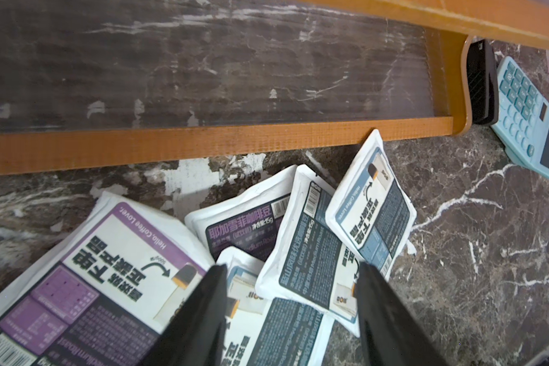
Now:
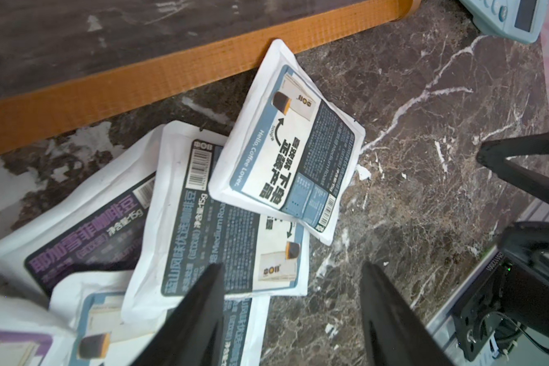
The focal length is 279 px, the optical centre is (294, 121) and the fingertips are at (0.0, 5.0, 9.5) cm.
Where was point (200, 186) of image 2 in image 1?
[311, 214]
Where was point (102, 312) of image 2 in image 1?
[239, 282]
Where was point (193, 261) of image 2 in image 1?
[300, 266]
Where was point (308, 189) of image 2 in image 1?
[377, 242]
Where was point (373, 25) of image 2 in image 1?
[433, 135]
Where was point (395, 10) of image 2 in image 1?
[450, 128]
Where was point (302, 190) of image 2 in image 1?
[374, 241]
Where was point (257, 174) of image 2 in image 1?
[351, 216]
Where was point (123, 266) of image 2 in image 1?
[254, 254]
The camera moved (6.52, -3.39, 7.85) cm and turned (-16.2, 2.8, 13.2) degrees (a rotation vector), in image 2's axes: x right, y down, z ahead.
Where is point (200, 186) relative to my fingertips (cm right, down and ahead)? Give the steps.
Same point in image 1: (311, 214)
Lens distortion: small
Corrected for the turn = (311, 214) rotated by (16.2, -2.8, -13.2) degrees = (308, 128)
Shift in x = 308 - 200 = 108 px
Pixels from centre = 308 - 294 = 14 px
Depth = (focal length * move right - pixels from centre * move ahead) / shift = (279 * 6.52 - 14 * 7.85) / 108 = (1819.08 - 109.9) / 108 = 1709.18 / 108 = 15.8 cm
Right of the camera ~ -5.3 cm
Down from the camera ~ 3.4 cm
From the fingertips = (right, down, depth) - fingertips = (-5.3, 3.4, 15.8) - (0.0, 5.0, 9.5) = (-5.3, -1.6, 6.3) cm
Would closing now pinch that exact spot? no
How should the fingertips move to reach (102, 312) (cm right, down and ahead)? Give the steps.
Same point in image 1: (239, 282)
Lens distortion: small
Corrected for the turn = (239, 282) rotated by (16.2, -2.8, -13.2) degrees = (258, 199)
Shift in x = 258 - 102 = 156 px
Pixels from centre = 258 - 294 = -36 px
Depth = (focal length * move right - pixels from centre * move ahead) / shift = (279 * 6.52 - (-36) * 7.85) / 156 = (1819.08 - (-282.6)) / 156 = 2101.68 / 156 = 13.5 cm
Right of the camera ~ -9.3 cm
Down from the camera ~ 8.7 cm
From the fingertips = (right, down, depth) - fingertips = (-9.3, 8.7, 13.5) - (0.0, 5.0, 9.5) = (-9.3, 3.7, 4.0) cm
Would closing now pinch that exact spot? no
